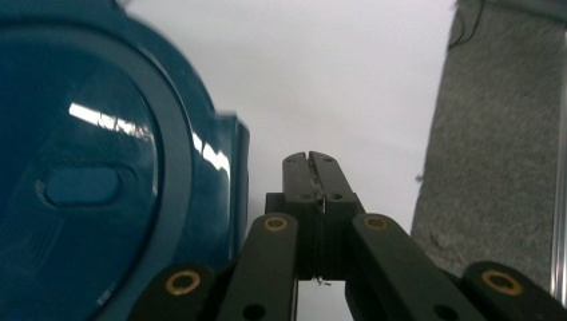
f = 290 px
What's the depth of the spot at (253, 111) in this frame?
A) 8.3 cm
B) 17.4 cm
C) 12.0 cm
B
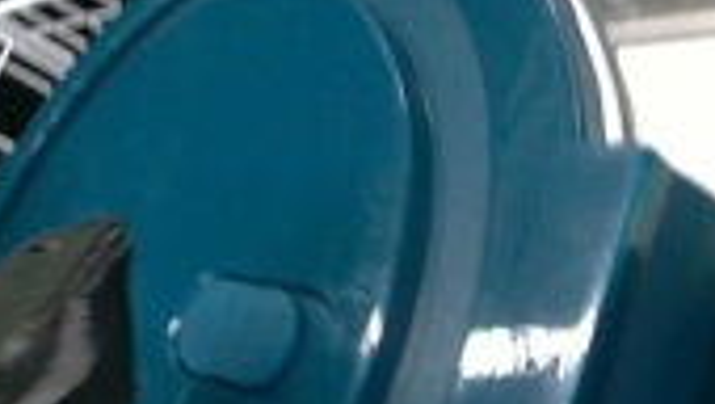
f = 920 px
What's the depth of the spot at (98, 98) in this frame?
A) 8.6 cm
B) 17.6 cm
B
